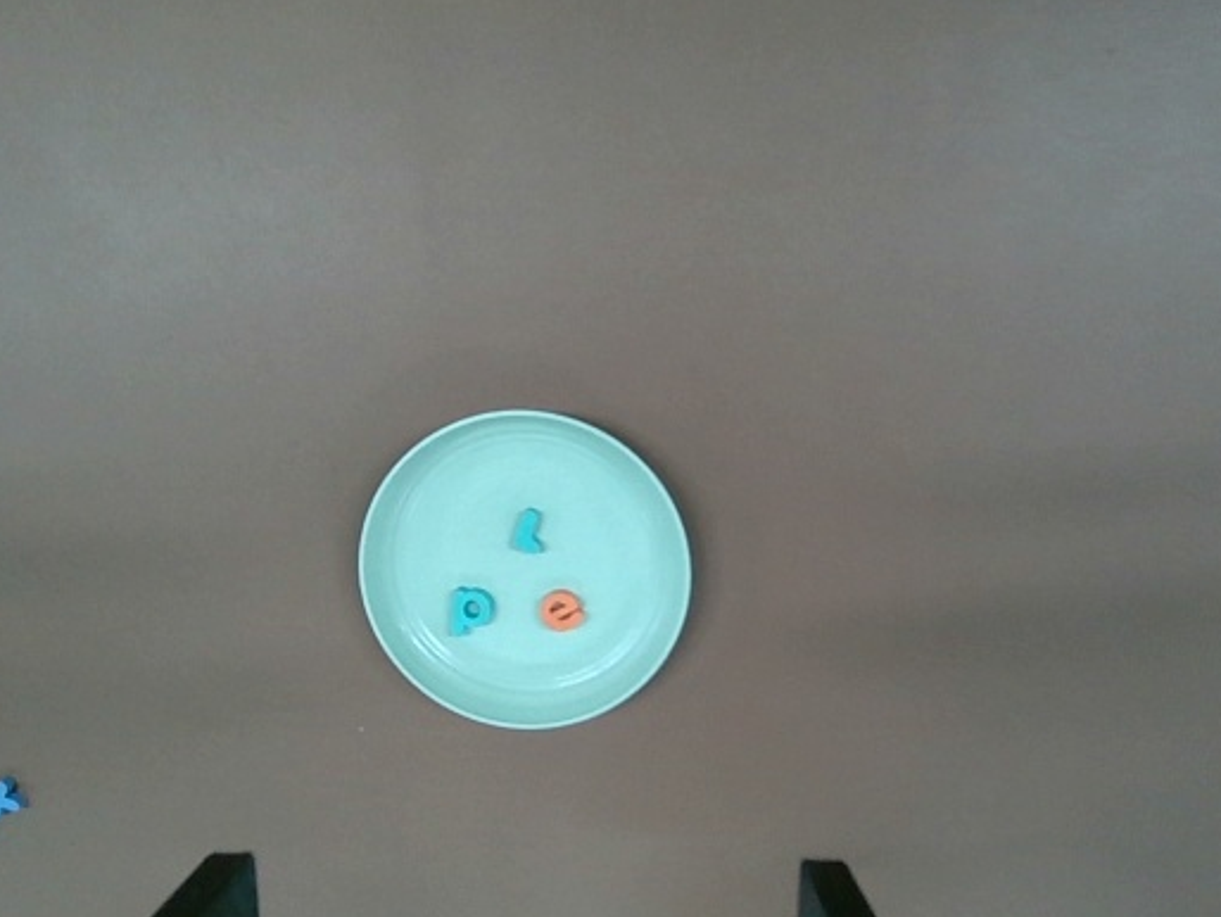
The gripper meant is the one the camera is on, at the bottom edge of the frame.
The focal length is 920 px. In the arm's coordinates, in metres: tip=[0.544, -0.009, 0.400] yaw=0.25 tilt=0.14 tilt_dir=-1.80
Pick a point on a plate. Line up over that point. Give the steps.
Plate: pixel (616, 507)
Going straight down, the gripper lands at: (615, 486)
Error right in the image ~ 0.000 m
Error up in the image ~ -0.012 m
Image right, in the arm's axes = (cos(yaw), sin(yaw)) = (cos(0.25), sin(0.25)) = (0.969, 0.247)
Image up, in the arm's axes = (-sin(yaw), cos(yaw)) = (-0.247, 0.969)
Move = error right * image right + error up * image up = 0.000 * (0.969, 0.247) + (-0.012) * (-0.247, 0.969) = (0.003, -0.012) m
New position = tip + move = (0.544, -0.009) + (0.003, -0.012) = (0.547, -0.021) m
Distance to move = sqrt(0.003**2 + (-0.012)**2) = 0.012 m
Lined up already (within 0.02 m)? 0.012 < 0.02, so yes
